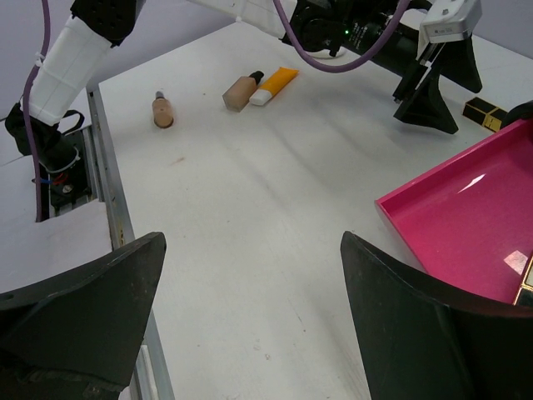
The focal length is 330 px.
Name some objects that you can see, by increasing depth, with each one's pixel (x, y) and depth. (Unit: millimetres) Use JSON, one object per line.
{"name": "pink tray", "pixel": [468, 220], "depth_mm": 265}
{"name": "black and gold box", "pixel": [478, 110], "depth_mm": 465}
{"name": "beige foundation bottle", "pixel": [236, 97], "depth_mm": 599}
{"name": "beige foundation bottle", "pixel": [162, 111], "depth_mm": 613}

